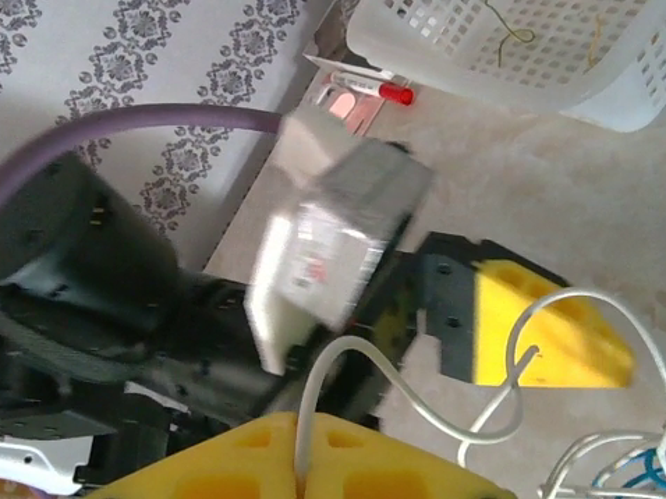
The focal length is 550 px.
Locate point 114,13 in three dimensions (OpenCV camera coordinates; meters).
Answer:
(-0.255, -0.277, 0.614)

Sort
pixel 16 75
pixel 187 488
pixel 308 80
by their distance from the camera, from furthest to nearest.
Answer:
pixel 308 80
pixel 16 75
pixel 187 488

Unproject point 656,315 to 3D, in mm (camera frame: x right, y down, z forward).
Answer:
(176, 36, 312)

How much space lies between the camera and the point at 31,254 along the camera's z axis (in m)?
0.15

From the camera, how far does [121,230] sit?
17.7 centimetres

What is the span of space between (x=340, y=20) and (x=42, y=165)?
51.7 cm

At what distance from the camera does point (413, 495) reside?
7.1 centimetres

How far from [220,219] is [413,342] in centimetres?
59.2

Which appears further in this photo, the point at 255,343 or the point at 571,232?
the point at 571,232

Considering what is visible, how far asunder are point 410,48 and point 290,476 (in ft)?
1.51

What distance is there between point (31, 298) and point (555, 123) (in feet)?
1.21

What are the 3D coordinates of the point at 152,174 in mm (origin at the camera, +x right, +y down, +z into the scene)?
(-239, -99, 707)

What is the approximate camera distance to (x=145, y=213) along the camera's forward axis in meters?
0.72

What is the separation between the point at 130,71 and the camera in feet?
2.12

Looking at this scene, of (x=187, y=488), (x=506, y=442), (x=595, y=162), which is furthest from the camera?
(x=595, y=162)

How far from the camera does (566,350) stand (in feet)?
0.69

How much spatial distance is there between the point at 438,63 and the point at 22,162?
275 millimetres

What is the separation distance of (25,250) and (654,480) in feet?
0.94

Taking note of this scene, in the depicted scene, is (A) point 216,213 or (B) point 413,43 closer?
(B) point 413,43

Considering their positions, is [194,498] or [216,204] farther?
[216,204]

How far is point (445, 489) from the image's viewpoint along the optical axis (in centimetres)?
6.8

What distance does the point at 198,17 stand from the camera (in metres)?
0.66

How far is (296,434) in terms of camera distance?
0.08m
